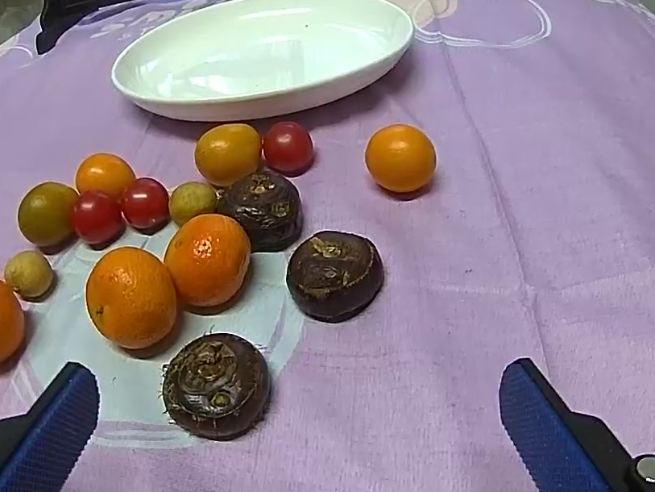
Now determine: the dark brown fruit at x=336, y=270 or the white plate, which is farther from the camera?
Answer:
white plate
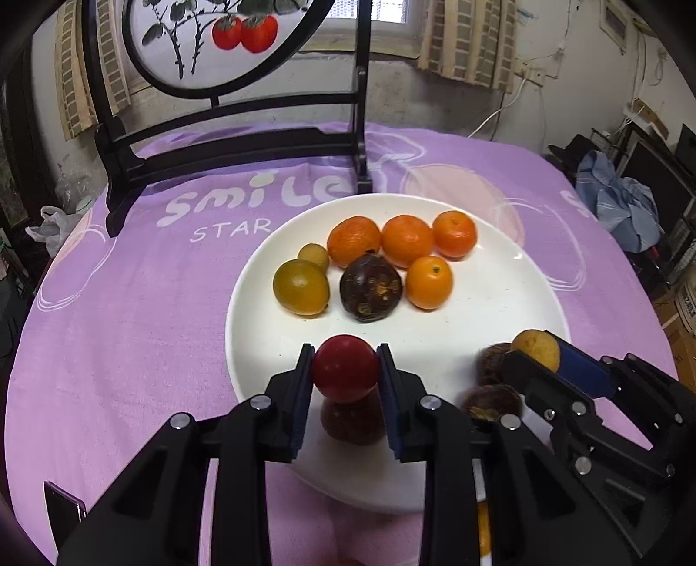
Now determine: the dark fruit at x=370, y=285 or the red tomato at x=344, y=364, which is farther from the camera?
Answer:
dark fruit
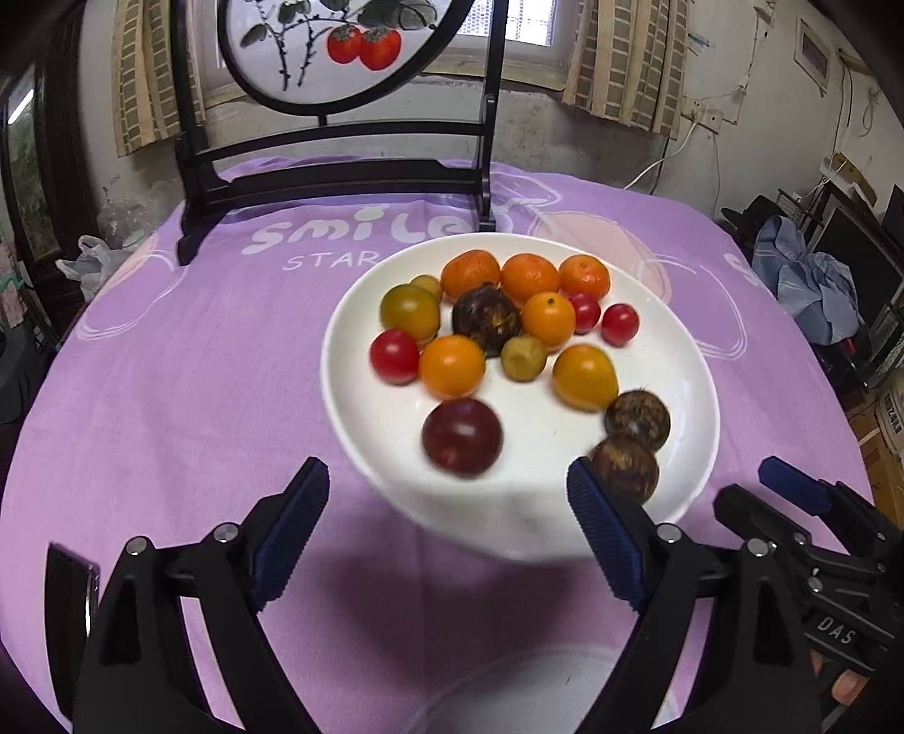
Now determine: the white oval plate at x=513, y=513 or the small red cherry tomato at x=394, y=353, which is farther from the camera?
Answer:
small red cherry tomato
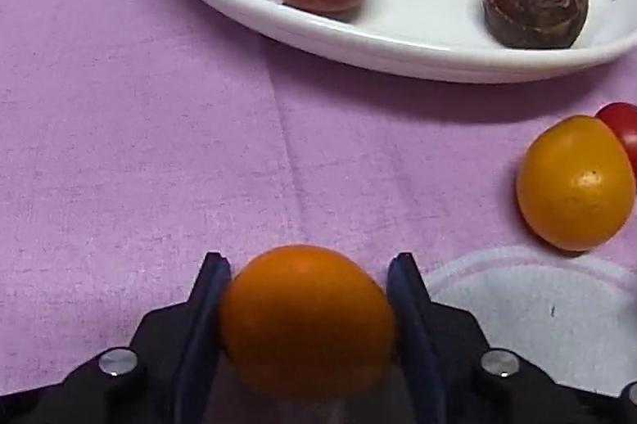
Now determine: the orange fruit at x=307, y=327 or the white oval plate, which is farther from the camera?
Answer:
white oval plate
